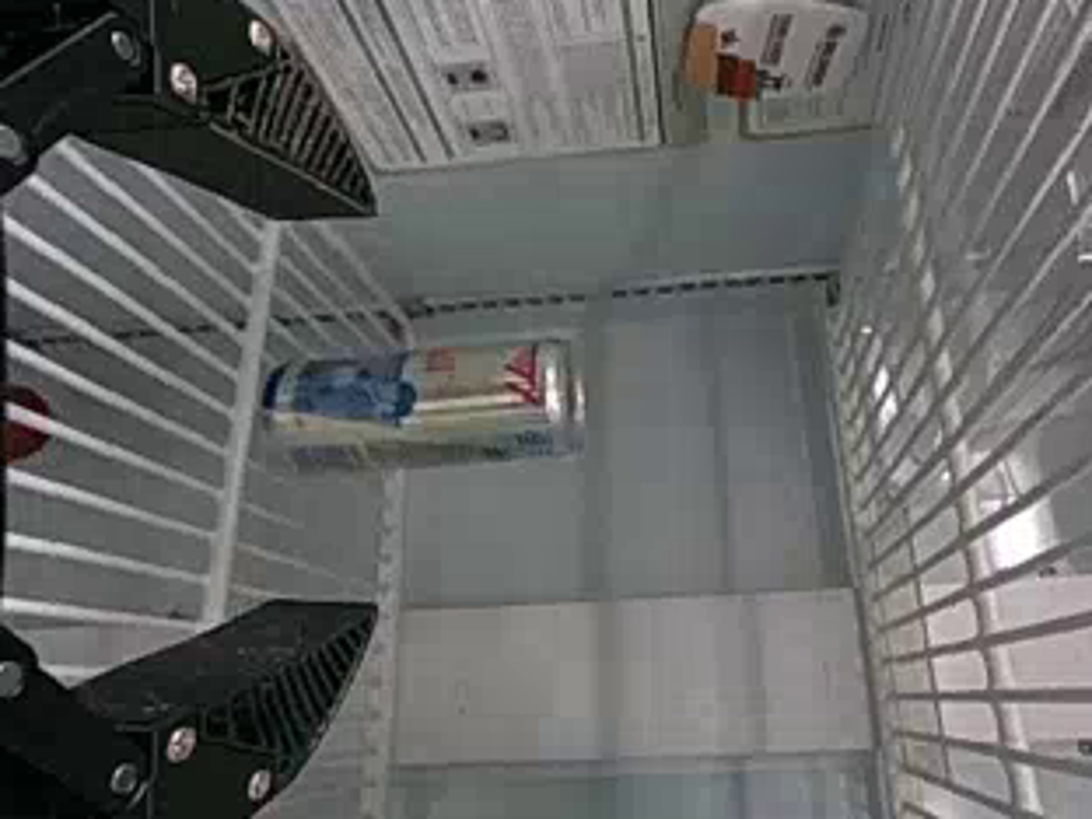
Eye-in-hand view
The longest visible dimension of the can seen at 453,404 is 13 cm.
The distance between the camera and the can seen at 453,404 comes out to 32 cm.
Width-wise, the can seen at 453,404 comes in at 5 cm.
